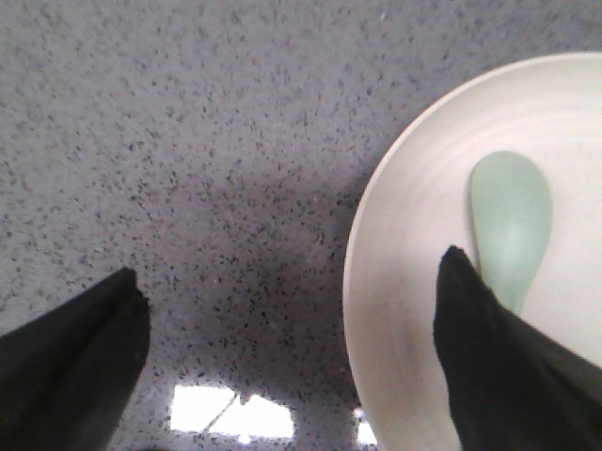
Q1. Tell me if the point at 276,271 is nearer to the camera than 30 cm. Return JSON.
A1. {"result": true}

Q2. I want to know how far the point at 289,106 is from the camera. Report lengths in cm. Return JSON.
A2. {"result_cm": 24.0}

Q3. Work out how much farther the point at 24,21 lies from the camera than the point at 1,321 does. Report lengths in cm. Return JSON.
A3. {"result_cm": 4.4}

